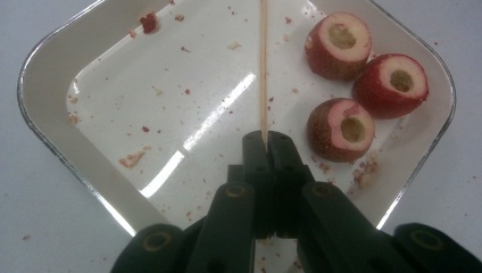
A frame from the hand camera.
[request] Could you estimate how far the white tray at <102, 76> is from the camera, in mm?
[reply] The depth is 115 mm.
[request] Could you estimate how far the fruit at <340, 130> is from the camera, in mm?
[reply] The depth is 102 mm.
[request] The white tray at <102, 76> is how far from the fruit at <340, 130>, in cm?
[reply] Somewhere around 11.0 cm.
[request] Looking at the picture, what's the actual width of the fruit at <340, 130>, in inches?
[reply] 1.1 in wide.
